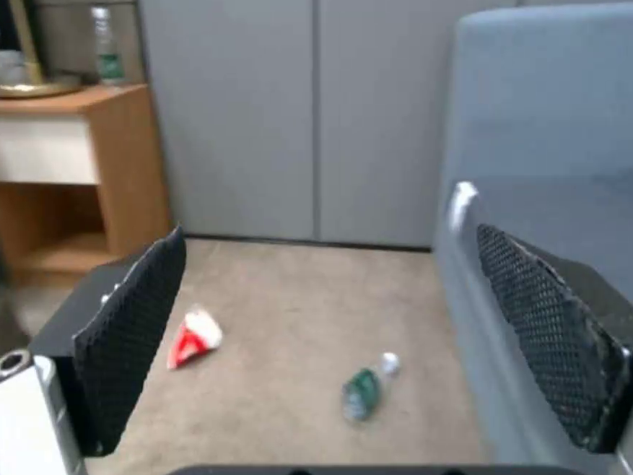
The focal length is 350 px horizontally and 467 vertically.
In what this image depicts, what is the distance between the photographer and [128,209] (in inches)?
40.13

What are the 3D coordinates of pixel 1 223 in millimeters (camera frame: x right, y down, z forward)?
(-915, -30, 980)

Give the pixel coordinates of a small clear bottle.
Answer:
(364, 389)

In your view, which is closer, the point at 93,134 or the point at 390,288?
the point at 93,134

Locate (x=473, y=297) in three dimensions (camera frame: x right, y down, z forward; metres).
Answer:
(0.303, 0.086, 0.683)

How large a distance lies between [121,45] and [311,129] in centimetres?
64.6

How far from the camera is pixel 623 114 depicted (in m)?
0.827

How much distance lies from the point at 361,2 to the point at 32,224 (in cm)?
113.1

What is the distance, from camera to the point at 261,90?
1086 mm

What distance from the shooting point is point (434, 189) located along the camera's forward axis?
3.685 feet

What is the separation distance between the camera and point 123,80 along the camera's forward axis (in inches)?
41.07

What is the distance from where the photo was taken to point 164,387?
0.786 meters

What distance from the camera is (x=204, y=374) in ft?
2.673

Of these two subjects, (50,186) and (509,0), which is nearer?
(509,0)

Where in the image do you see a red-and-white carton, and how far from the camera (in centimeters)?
(192,337), 84.3 centimeters

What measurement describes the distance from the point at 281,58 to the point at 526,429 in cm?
91.6

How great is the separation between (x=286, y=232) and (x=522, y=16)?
80.9 cm

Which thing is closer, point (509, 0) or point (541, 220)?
point (541, 220)

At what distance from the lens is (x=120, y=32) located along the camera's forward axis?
1087 millimetres
